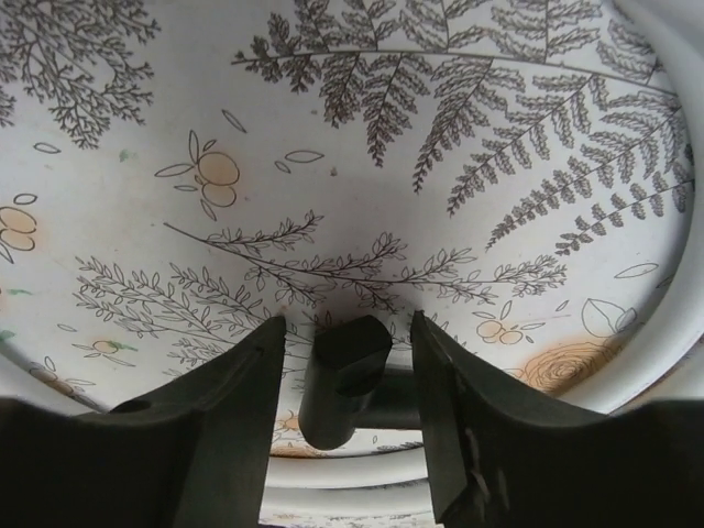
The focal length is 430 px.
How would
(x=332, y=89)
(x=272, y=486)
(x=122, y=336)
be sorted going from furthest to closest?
(x=272, y=486) > (x=122, y=336) > (x=332, y=89)

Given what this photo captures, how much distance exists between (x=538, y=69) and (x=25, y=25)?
0.105 m

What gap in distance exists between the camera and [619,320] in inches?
5.98

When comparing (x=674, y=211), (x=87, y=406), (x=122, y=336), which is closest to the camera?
(x=674, y=211)

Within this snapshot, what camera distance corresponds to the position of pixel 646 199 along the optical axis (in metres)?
0.116

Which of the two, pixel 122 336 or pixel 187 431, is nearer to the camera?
pixel 187 431

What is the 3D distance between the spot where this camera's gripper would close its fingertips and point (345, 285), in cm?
1.8

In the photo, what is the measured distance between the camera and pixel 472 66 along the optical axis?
0.301 ft

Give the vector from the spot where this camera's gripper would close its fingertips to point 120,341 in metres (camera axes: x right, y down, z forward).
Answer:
(-0.083, 0.007, 0.007)

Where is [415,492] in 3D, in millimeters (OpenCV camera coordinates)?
(34, 119, 229)

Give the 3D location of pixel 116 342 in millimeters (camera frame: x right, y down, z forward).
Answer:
(-86, 27, 157)

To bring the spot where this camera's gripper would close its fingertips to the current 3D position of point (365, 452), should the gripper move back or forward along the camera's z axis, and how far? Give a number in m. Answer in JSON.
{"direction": "forward", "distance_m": 0.076}

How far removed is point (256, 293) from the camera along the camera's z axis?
140 mm

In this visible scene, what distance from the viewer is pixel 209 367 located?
96 mm

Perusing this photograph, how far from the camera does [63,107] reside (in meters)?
0.096

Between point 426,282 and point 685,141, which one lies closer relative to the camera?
point 685,141

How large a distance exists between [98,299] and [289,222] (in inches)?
2.87

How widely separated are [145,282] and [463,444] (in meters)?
0.106

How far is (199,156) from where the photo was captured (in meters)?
0.106

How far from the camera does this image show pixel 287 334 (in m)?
0.155

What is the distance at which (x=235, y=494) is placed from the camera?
88 mm

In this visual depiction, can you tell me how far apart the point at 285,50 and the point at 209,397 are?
0.071 meters

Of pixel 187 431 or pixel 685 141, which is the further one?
pixel 685 141

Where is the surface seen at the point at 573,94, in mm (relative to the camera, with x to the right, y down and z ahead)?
(50, -39, 96)

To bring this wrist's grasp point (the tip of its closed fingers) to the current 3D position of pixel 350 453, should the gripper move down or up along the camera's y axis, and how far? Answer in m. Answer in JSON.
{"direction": "down", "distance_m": 0.077}

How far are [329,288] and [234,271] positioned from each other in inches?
1.17

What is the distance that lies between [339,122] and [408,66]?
20 millimetres
